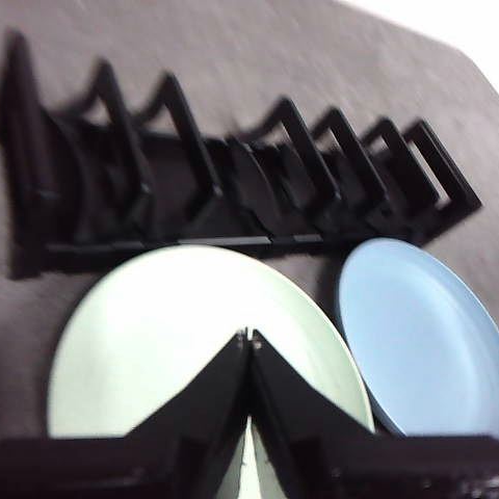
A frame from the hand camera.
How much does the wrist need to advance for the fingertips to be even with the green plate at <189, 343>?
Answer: ~15.2 cm
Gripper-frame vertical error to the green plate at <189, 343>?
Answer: 9.3 cm down
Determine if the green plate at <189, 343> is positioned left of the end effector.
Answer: yes
